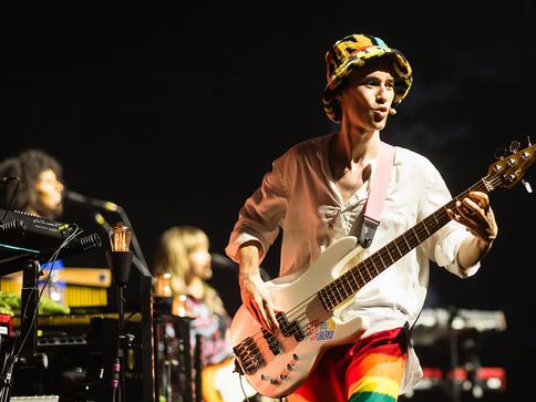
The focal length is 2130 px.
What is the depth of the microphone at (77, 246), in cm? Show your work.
Opposite edges: (50, 256), (104, 239)
Physical size across the view: about 23.6 cm
Size in the image = sqrt((104 - 50)^2 + (256 - 239)^2) = 57 px
Depth = focal length * physical size / size in the image = 2130 * 23.6 / 57 = 881.9 cm
